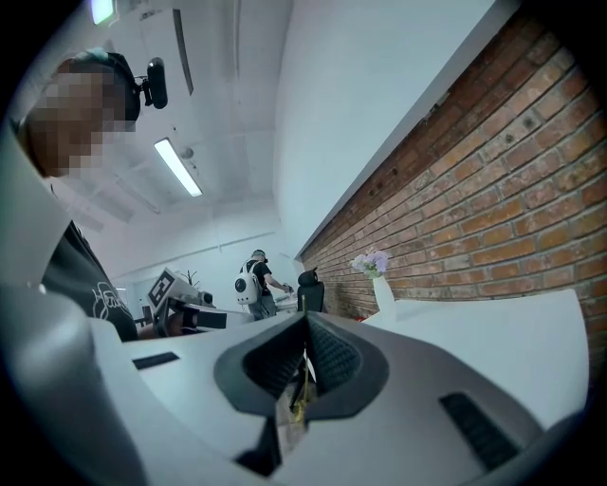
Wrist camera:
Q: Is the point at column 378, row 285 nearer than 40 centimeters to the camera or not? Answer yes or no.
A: no
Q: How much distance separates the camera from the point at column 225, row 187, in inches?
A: 107.2 inches
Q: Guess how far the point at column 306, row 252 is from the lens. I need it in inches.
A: 94.4 inches
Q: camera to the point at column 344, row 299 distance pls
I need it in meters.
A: 1.444 meters
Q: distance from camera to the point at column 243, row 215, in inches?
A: 120.8 inches
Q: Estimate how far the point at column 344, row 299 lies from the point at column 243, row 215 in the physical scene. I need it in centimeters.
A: 273.3 centimeters
